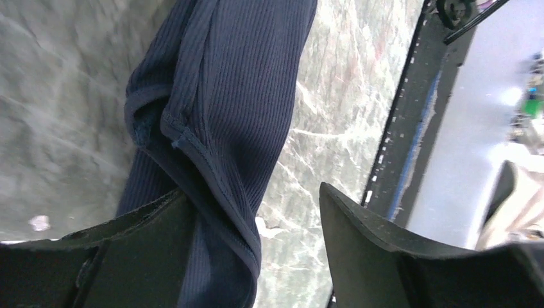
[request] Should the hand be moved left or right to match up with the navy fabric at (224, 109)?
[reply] Left!
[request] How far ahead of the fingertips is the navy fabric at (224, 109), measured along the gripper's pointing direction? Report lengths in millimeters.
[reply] The navy fabric at (224, 109): 23 mm.
